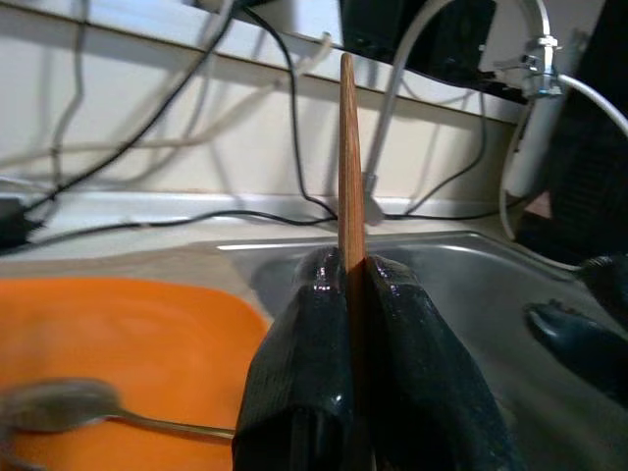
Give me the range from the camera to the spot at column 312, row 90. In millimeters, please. 528 mm
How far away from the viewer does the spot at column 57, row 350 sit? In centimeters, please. 24.0 cm
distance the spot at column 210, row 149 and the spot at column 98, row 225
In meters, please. 0.155 m
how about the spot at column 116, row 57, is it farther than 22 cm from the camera yes
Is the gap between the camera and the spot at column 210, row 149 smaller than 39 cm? no
